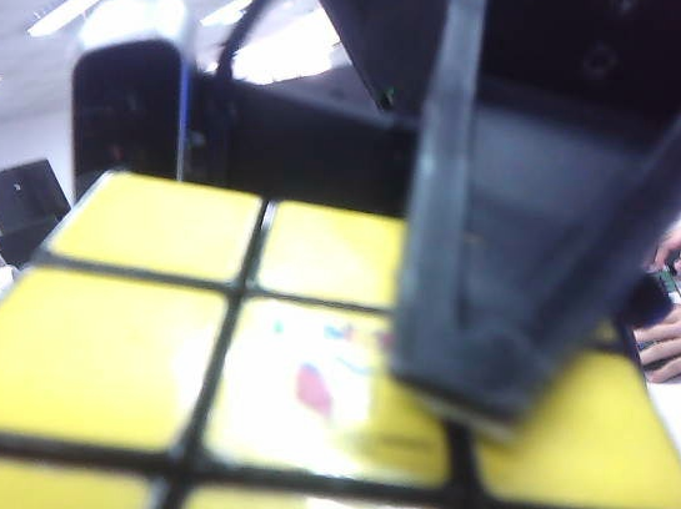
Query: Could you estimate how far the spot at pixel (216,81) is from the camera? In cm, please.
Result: Approx. 12.6 centimetres.
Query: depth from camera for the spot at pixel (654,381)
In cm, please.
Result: Approx. 75.2 centimetres.
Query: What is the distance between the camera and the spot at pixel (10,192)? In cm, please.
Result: Approx. 521.2 centimetres.
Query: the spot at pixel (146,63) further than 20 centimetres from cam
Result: No.
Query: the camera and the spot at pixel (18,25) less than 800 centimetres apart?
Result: Yes.
